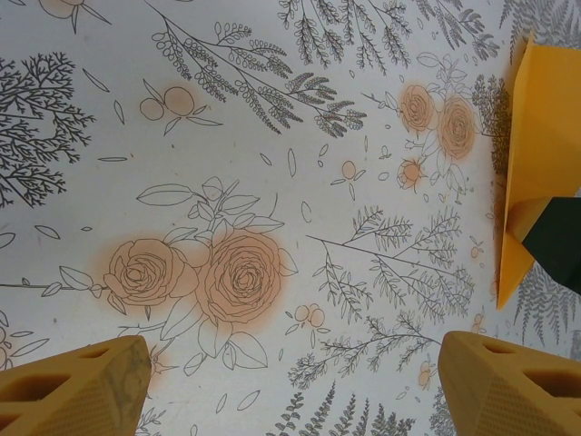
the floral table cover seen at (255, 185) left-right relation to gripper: left
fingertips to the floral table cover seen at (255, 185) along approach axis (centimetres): 8
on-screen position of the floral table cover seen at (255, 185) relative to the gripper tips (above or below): above
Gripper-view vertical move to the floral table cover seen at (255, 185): up
